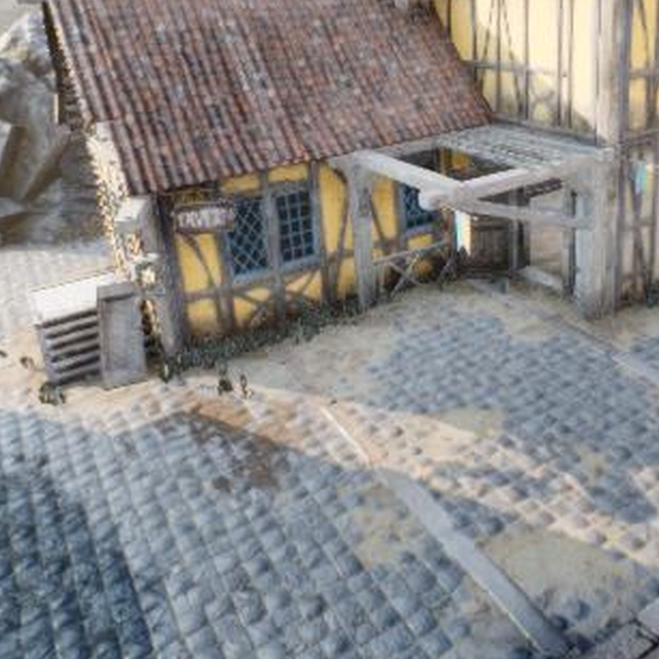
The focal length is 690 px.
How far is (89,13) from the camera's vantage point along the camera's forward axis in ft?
33.8

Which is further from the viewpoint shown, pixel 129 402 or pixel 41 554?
pixel 129 402

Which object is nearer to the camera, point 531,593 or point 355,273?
point 531,593

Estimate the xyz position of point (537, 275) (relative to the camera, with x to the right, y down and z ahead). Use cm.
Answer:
(393, -102, 1256)

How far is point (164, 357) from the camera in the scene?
36.8 feet

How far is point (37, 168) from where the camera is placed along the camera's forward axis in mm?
17365

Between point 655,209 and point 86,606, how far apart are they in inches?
379

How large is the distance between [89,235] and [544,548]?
13.3m

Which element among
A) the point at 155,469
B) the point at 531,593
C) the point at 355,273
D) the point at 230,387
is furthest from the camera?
the point at 355,273

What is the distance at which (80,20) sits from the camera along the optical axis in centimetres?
1027

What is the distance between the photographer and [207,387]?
10.6 metres

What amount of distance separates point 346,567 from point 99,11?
875 centimetres

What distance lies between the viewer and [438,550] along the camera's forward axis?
745 centimetres

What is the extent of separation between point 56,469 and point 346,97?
7.00m

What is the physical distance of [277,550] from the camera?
25.5 ft

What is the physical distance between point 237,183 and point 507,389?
16.9 ft

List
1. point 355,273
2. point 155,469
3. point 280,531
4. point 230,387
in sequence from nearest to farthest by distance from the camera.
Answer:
point 280,531, point 155,469, point 230,387, point 355,273

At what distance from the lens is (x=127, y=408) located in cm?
1051

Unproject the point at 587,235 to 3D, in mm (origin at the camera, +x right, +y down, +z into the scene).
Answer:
(4126, -1508, 10500)

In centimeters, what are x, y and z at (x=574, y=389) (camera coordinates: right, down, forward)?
(345, 81, 956)

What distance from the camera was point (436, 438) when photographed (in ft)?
29.6

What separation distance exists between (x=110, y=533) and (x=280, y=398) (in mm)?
2840

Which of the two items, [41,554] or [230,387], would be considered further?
[230,387]
